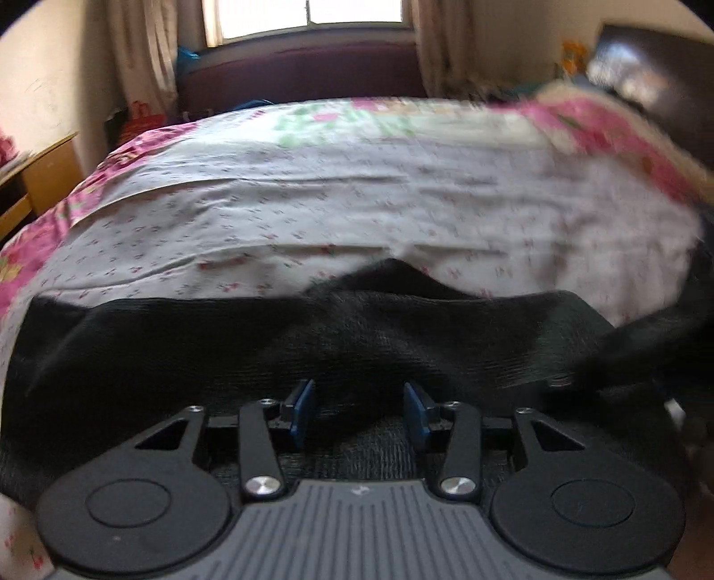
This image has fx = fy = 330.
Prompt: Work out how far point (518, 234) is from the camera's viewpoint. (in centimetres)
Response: 32.3 centimetres

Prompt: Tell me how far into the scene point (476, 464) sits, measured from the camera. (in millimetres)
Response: 66 millimetres

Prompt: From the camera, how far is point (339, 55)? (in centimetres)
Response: 163.1 centimetres

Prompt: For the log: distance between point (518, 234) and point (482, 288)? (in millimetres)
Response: 121 millimetres

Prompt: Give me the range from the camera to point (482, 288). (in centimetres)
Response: 25.1 centimetres

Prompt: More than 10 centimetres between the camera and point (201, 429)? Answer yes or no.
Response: no

